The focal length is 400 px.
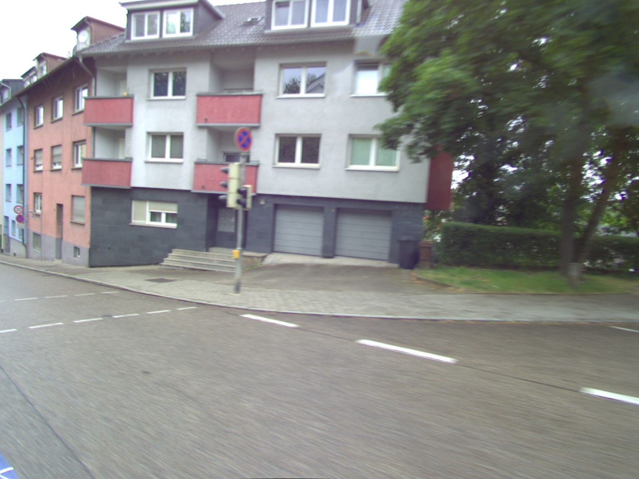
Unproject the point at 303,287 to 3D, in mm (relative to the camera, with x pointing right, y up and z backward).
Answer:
(-453, -1308, -11047)

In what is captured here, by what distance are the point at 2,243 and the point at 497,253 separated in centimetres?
3716

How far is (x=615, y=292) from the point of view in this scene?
1075cm

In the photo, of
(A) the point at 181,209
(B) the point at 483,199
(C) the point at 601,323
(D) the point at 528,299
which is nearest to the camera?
(C) the point at 601,323

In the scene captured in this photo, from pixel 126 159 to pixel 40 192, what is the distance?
38.9ft

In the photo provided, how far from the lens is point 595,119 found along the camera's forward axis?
7.48 m

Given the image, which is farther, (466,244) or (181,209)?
(181,209)

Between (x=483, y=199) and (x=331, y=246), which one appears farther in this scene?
(x=483, y=199)

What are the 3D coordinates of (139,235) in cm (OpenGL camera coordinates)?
(-820, 16, -1761)

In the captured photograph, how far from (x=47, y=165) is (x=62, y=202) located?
393 cm

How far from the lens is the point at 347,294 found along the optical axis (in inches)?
391

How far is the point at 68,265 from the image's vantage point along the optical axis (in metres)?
20.4

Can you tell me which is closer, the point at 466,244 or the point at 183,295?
the point at 183,295

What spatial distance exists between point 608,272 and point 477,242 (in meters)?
3.83

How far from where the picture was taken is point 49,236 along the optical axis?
76.0ft

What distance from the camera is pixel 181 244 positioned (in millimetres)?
17049

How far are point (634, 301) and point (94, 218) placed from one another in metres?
19.9

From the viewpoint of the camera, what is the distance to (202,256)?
16639mm

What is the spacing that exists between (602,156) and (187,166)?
1482 cm

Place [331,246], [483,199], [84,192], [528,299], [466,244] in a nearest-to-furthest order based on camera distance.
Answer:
[528,299] < [466,244] < [331,246] < [84,192] < [483,199]

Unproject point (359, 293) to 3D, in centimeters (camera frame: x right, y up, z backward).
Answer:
(98, -132, -1016)

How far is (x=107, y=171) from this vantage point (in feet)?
57.0

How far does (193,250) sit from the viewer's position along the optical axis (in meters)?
16.9
